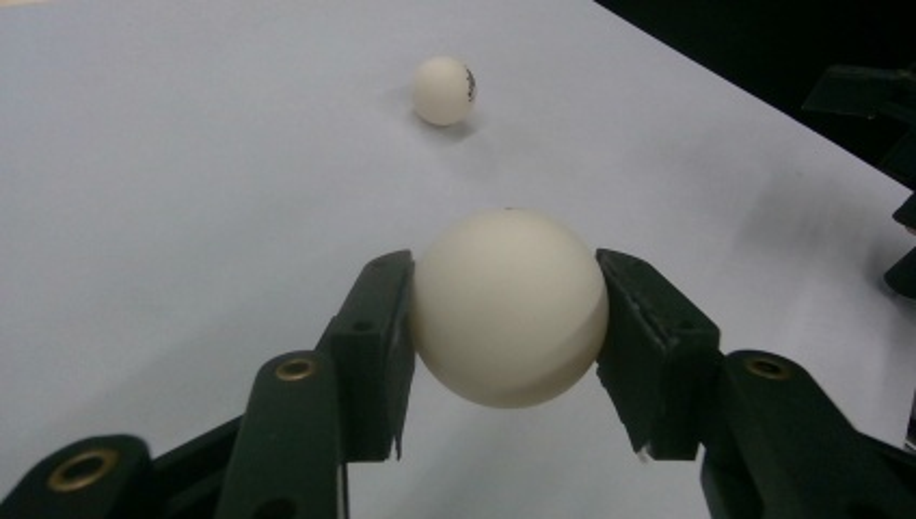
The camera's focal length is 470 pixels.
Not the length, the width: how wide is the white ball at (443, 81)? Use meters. ~0.035 m.
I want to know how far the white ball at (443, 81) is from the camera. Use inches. ~10.6 in.
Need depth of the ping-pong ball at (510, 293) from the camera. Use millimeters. ~69 mm.
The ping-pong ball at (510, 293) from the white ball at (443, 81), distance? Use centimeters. ~22.7 cm.
